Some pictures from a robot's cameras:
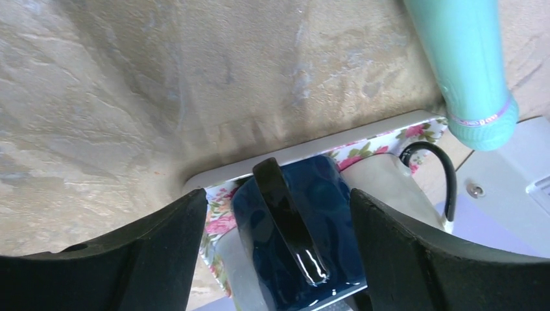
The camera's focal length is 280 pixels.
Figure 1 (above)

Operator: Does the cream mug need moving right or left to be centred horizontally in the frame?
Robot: left
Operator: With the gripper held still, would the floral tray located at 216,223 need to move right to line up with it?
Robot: yep
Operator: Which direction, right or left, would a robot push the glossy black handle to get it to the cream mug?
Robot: right
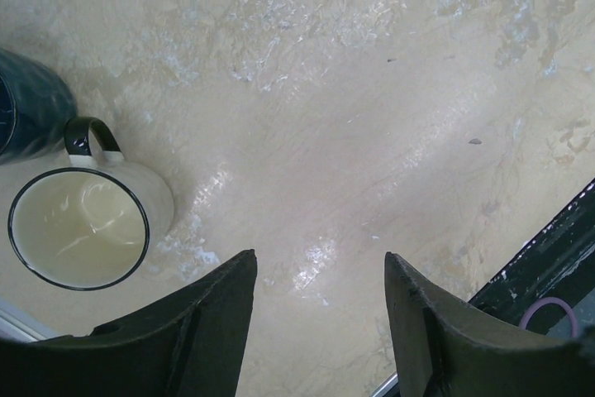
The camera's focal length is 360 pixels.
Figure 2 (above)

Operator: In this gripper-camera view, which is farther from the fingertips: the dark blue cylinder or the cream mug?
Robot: the cream mug
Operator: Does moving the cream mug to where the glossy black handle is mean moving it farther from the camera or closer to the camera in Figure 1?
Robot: closer
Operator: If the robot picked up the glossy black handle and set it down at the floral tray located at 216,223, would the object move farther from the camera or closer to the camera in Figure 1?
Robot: farther
